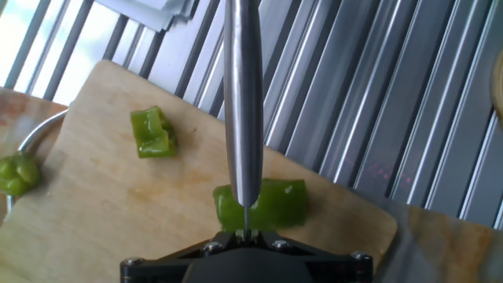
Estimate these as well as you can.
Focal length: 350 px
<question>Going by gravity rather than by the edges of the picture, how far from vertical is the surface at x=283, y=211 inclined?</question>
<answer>72°</answer>
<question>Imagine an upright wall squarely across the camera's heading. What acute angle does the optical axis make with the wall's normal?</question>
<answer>86°</answer>
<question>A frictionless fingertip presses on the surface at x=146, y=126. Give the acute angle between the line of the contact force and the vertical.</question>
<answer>10°</answer>
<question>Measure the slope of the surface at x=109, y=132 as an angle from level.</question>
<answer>1°</answer>
